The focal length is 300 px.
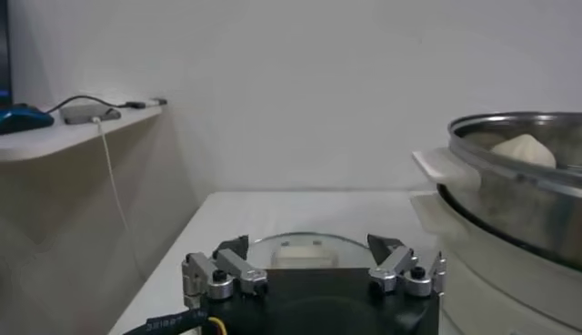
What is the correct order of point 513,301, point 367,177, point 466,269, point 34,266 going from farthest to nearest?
point 34,266 > point 367,177 > point 466,269 > point 513,301

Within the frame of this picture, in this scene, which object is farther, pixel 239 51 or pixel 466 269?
pixel 239 51

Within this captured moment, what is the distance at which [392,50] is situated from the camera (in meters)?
0.61

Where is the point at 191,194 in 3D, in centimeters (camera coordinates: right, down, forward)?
(-25.9, 6.0, 75.4)

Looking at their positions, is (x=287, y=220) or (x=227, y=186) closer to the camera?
(x=287, y=220)

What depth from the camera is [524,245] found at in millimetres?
245

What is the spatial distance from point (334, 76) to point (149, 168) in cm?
49.8

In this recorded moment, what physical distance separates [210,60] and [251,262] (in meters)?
0.44

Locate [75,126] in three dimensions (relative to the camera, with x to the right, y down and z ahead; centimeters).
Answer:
(-35.3, -7.2, 47.9)

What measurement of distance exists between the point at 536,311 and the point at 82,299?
1094 millimetres

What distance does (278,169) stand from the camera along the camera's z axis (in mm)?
717

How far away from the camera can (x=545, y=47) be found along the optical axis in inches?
23.04

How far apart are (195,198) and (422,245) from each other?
53.3 centimetres

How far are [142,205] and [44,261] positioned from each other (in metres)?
0.38

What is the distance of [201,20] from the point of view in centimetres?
62.3

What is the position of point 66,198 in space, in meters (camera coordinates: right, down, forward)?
(-0.597, 0.075, 0.777)

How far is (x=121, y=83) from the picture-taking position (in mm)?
683

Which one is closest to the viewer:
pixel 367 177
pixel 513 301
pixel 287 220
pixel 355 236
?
pixel 513 301

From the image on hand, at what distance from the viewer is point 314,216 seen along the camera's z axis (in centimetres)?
60.1

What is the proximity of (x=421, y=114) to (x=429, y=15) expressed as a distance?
0.19m

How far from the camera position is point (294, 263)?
37.7 centimetres

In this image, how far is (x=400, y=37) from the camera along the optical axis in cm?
59.8

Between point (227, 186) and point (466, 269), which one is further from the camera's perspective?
point (227, 186)
